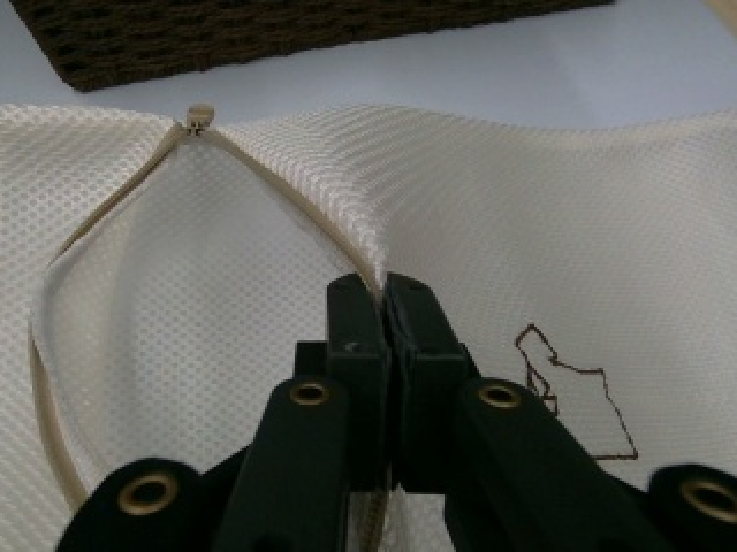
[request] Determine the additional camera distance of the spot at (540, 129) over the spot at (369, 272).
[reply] 16.2 centimeters
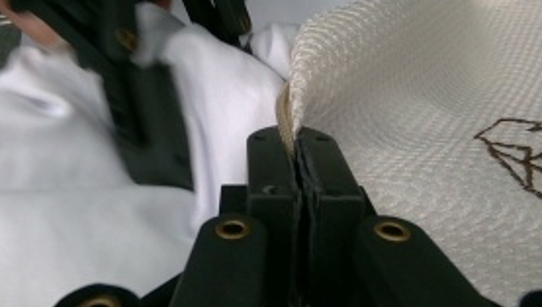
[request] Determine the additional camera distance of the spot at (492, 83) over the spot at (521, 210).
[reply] 4.1 centimeters
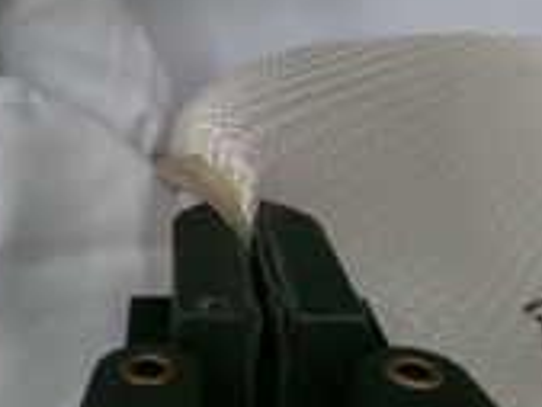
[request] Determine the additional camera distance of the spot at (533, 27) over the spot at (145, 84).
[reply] 10.9 centimeters
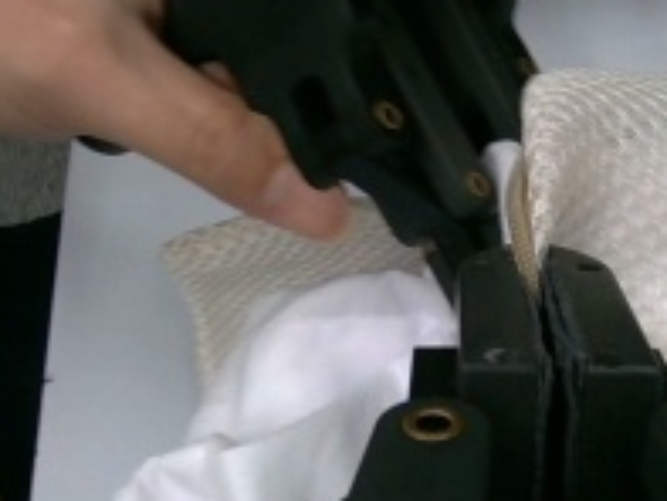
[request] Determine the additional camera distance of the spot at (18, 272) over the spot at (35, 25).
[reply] 28.5 centimeters
